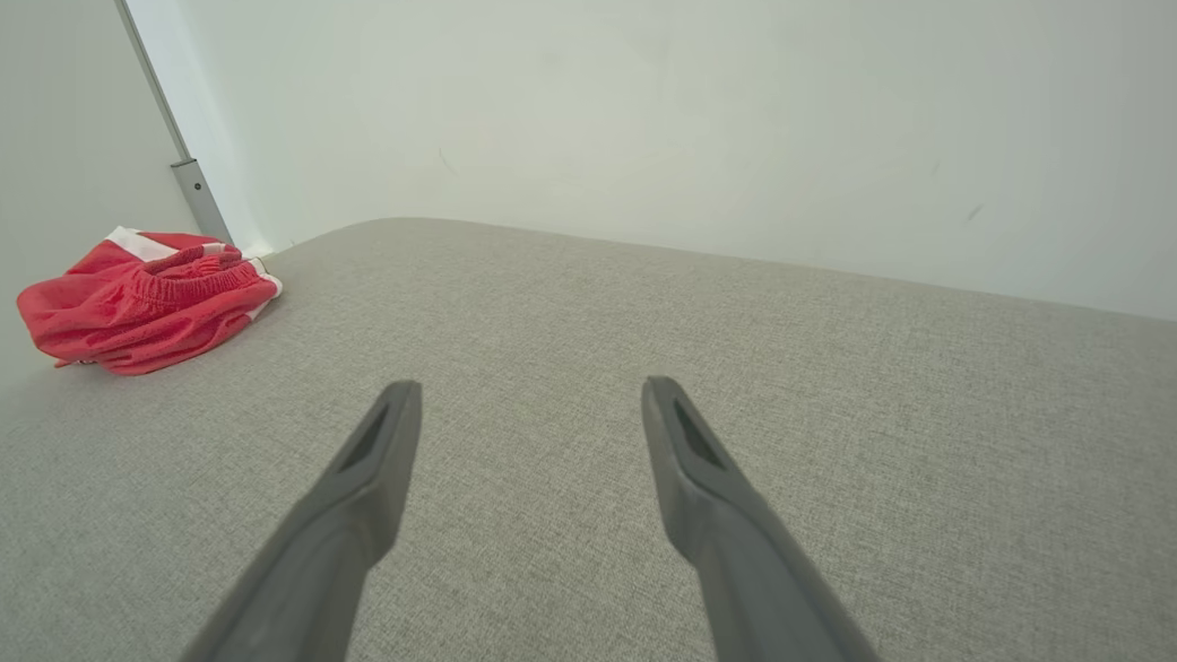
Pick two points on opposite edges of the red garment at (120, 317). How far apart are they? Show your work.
Physical size ~ 15.0 cm
Edges: (59, 358), (231, 245)
Size in pixels = sqrt((231 - 59)**2 + (358 - 245)**2) = 206 px
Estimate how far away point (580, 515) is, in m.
0.206
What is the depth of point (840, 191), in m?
0.481
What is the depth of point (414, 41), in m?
0.661
